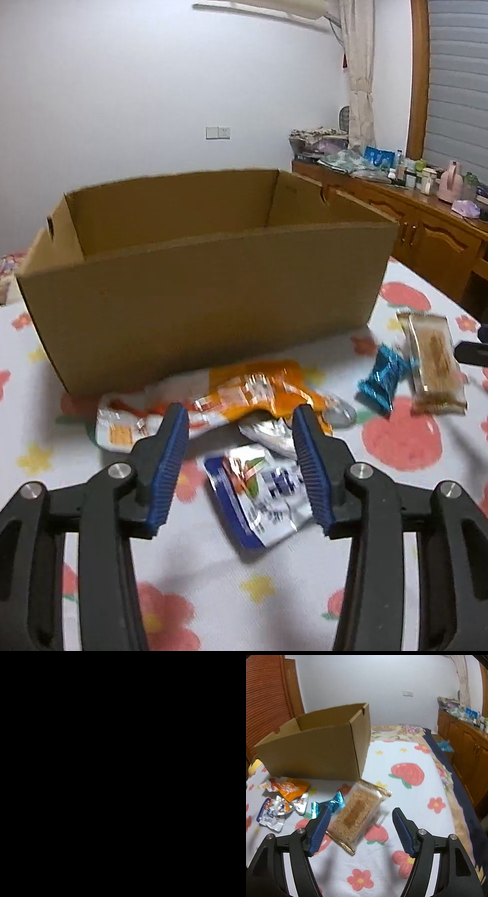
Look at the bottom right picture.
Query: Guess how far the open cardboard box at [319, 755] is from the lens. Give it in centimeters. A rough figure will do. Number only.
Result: 20
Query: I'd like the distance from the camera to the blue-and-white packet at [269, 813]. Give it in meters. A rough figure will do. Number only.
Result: 0.16
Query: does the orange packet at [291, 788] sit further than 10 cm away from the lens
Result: Yes
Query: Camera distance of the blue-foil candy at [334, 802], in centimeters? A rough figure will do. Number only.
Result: 18
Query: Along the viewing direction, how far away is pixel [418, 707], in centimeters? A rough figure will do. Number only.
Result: 160
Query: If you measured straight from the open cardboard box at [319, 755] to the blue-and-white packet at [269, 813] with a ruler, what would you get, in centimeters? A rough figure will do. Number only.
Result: 17
